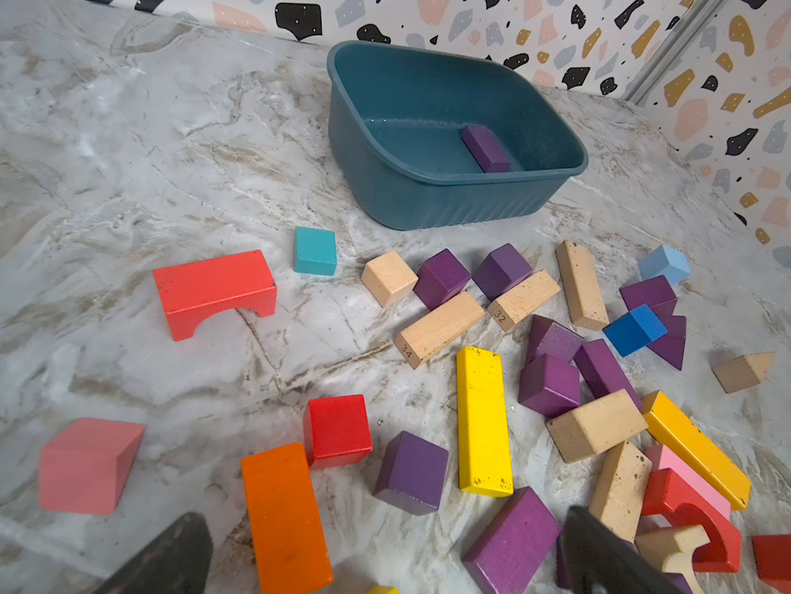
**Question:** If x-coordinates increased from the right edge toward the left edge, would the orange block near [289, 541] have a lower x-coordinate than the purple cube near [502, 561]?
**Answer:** no

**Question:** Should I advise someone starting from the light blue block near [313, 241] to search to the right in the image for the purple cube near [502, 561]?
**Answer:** yes

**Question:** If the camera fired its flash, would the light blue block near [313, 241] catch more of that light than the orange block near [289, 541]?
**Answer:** no

